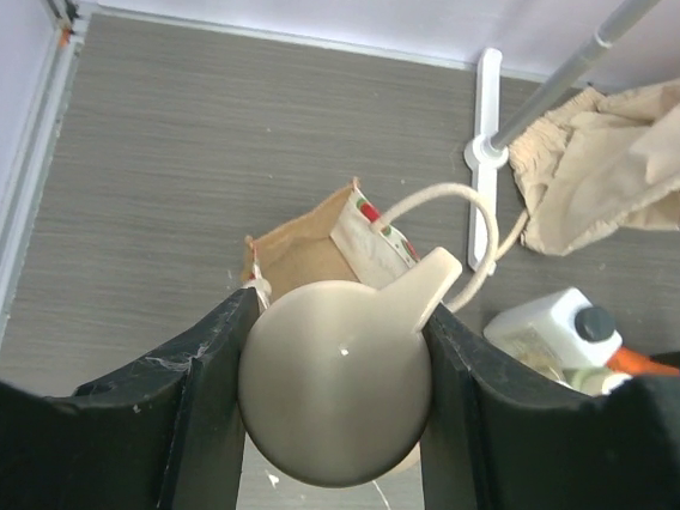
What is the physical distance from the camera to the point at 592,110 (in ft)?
2.38

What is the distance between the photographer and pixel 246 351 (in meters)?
0.12

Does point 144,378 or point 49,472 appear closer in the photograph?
point 49,472

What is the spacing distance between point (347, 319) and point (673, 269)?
77.1cm

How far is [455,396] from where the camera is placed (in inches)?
3.25

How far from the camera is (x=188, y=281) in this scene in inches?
22.82

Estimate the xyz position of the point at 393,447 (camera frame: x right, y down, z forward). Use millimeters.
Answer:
(12, 44, 108)

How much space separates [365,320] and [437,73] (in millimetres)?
705

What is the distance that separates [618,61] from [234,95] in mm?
606

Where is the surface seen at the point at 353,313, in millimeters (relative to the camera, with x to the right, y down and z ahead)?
(3, 14, 113)

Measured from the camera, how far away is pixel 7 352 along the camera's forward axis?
0.53 metres

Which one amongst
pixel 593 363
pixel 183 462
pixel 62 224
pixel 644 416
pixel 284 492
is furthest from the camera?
pixel 62 224

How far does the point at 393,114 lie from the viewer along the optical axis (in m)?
0.70

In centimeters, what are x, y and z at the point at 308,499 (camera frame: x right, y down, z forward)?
(-3.6, 27.8, 53.3)

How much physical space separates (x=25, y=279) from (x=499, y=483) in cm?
62.5

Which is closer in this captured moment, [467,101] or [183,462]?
[183,462]

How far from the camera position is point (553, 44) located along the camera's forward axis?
0.71 metres

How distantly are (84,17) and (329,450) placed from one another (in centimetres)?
77.1

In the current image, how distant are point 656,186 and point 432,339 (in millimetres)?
455

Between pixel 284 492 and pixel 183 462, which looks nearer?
pixel 183 462

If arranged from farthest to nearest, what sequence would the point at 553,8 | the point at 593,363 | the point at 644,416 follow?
the point at 553,8, the point at 593,363, the point at 644,416

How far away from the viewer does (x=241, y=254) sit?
600mm

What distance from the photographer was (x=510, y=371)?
8.4cm
